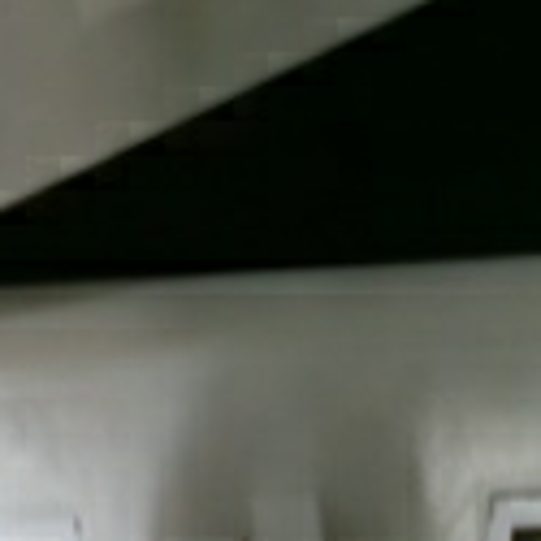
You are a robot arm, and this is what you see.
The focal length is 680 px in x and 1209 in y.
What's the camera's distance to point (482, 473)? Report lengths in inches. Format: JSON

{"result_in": 3.0}

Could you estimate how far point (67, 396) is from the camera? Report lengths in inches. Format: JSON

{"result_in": 2.8}

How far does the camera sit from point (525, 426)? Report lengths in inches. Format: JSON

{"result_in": 2.9}

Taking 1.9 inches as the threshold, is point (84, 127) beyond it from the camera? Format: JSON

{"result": true}

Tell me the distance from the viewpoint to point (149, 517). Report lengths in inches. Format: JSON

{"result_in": 2.9}

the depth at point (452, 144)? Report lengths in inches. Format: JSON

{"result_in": 3.5}

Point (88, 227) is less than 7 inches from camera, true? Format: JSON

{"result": true}

